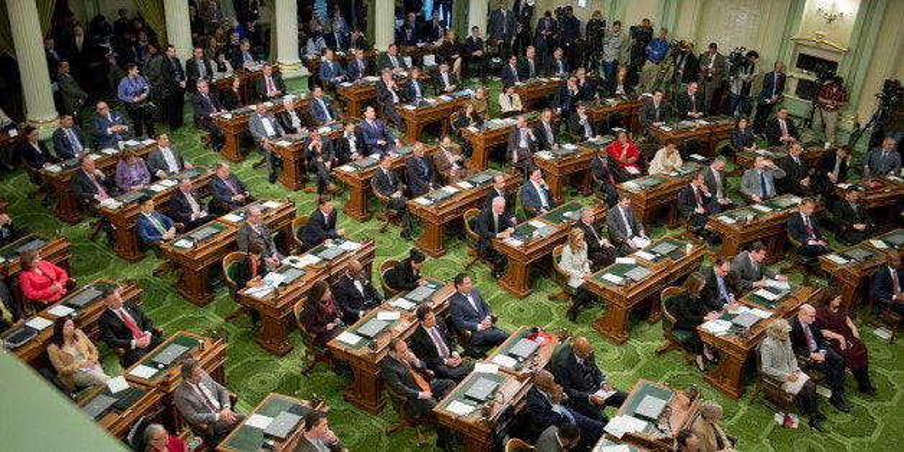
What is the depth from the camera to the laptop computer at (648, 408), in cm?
697.7
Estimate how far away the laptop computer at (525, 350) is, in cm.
771.9
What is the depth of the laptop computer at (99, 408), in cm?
655.5
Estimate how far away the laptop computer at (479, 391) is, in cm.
710.2
